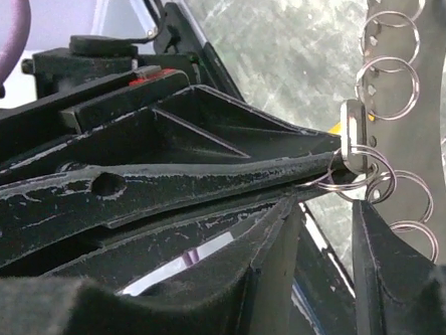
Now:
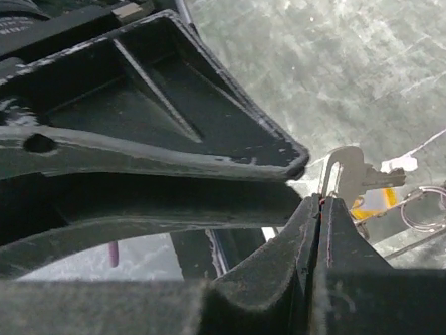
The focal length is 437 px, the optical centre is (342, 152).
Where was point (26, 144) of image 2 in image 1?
moved
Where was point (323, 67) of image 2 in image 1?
[332, 67]
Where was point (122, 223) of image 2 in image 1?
moved
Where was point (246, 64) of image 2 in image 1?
[263, 76]
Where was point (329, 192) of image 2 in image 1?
moved
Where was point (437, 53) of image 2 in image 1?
hidden
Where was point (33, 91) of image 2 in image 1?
moved
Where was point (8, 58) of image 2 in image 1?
moved
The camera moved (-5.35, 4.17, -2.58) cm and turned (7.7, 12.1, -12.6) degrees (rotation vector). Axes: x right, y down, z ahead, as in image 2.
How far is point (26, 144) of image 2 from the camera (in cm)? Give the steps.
Same point in image 1: it moved, so can't triangulate
Estimated depth ≈ 12.9 cm
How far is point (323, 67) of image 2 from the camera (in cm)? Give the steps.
Same point in image 1: (332, 67)
Lens distortion: small
Corrected for the turn = (332, 67) rotated by (-7.7, -12.1, 12.6) degrees = (252, 115)
Shift in x = 252 - 323 = -71 px
Pixels from centre = 252 - 342 = -90 px
Depth = (focal length * move right - pixels from centre * move ahead) / shift = (437 * (-5.35) - (-90) * (-2.58)) / (-71) = (-2337.95 - 232.2) / (-71) = -2570.15 / (-71) = 36.2 cm
